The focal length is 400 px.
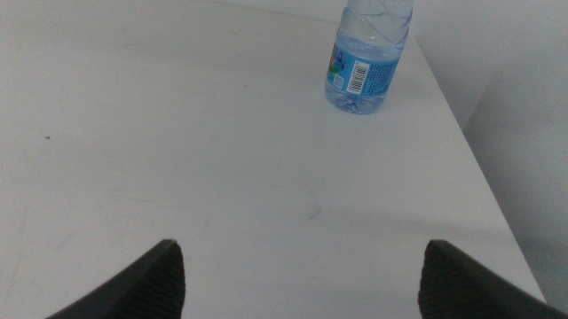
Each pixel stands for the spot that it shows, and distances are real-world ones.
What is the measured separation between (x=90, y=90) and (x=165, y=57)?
102 mm

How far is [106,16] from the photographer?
50.6cm

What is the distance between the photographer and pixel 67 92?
1.195 ft

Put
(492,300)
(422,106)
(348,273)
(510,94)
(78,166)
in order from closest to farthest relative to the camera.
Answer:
(492,300) < (348,273) < (78,166) < (422,106) < (510,94)

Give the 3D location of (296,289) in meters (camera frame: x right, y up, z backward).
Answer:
(0.011, -0.078, -0.244)

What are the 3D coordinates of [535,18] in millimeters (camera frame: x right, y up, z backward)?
(357, 200, -557)

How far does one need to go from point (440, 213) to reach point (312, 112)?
158 mm

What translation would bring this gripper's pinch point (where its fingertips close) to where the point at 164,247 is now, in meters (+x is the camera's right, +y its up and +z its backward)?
(-0.038, 0.009, 0.011)

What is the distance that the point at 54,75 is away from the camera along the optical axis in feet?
1.255

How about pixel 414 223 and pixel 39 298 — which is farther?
pixel 414 223

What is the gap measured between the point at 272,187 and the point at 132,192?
10.2cm

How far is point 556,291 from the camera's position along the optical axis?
18.32 inches

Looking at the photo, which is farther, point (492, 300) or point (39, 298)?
point (39, 298)

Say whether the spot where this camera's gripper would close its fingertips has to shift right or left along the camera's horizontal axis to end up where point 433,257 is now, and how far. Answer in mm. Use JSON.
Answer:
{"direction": "right", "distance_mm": 34}

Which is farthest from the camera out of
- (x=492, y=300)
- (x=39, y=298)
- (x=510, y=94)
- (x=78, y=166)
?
(x=510, y=94)

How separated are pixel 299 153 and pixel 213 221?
0.108 m

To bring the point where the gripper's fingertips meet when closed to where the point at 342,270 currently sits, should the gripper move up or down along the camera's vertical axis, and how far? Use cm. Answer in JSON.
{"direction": "down", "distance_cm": 3.9}

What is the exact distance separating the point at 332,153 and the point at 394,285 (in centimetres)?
13.5

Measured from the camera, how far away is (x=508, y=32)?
0.597 metres

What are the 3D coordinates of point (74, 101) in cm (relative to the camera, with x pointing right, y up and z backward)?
(-18.0, 5.3, -35.7)

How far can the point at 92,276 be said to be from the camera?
0.752 feet

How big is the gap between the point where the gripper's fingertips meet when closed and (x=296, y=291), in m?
0.132

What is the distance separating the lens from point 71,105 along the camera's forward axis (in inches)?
13.82

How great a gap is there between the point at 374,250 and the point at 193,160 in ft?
0.503

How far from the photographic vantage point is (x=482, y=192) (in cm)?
34.8

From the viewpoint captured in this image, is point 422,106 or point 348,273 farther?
point 422,106

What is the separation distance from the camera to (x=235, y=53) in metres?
0.481
